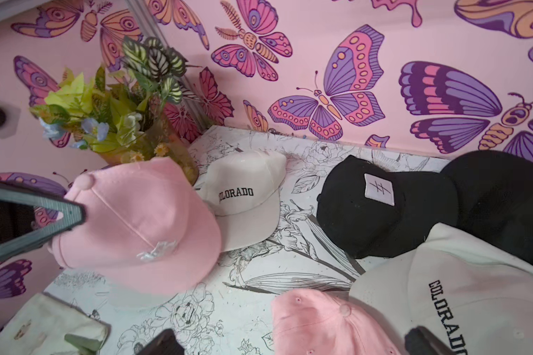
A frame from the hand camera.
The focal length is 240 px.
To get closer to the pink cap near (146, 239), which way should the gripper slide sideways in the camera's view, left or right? Left.
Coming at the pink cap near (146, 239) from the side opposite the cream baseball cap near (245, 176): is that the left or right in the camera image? Left.
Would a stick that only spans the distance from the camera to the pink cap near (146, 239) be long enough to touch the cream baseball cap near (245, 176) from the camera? No.
